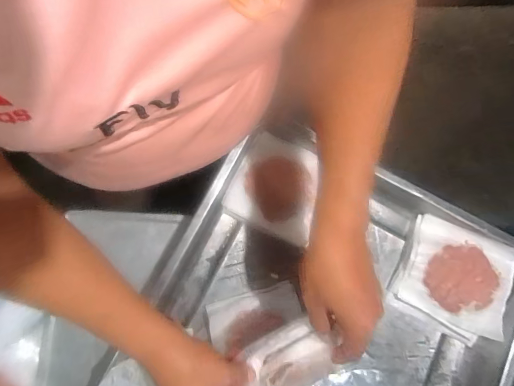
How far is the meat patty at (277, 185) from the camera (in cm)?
46.9
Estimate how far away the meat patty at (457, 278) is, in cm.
44.5
